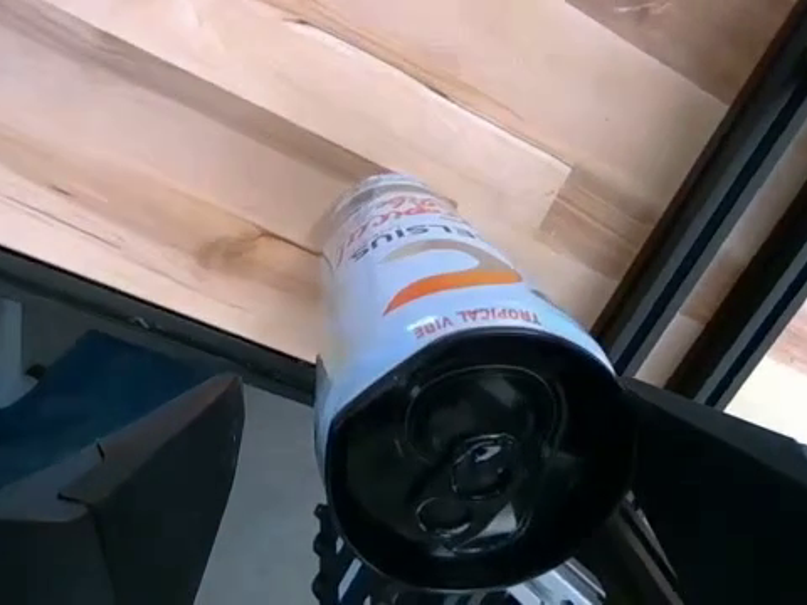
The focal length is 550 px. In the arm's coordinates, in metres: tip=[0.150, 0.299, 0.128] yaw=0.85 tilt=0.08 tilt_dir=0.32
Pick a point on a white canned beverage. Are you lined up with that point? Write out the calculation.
White canned beverage: pixel (453, 404)
Where the gripper would land: (438, 394)
Offset right in the image ≈ 0.001 m
Offset up in the image ≈ 0.005 m
Image right, in the arm's axes = (cos(yaw), sin(yaw)) = (cos(0.85), sin(0.85)) = (0.660, 0.751)
Image up, in the arm's axes = (-sin(yaw), cos(yaw)) = (-0.751, 0.660)
Move = offset right * image right + offset up * image up = 0.001 * (0.660, 0.751) + 0.005 * (-0.751, 0.660) = (-0.003, 0.004) m
Target = tip + move = (0.150, 0.299) + (-0.003, 0.004) = (0.147, 0.303) m
Distance to move = sqrt((-0.003)^2 + 0.004^2) = 0.005 m
Lined up (within 0.02 m)? 0.005 < 0.02, so yes
